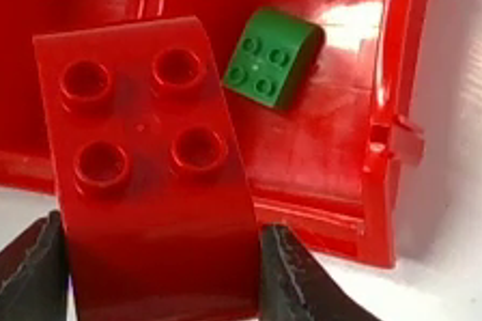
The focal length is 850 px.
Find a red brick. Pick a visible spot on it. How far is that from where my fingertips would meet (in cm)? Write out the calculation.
Where the fingertips would meet: at (163, 240), depth ≈ 14.9 cm
Red brick: at (145, 173), depth ≈ 14.7 cm
Ahead = object depth − fingertip depth = 14.7 − 14.9 = -0.2 cm
Right of the fingertips ≈ -0.3 cm
Down from the fingertips ≈ -1.2 cm
Total distance = √(ahead² + right² + down²) = √((-0.2)² + (-0.3)² + (-1.2)²) = 1.3 cm
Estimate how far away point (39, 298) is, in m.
0.12
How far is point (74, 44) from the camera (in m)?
0.16
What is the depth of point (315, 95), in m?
0.42
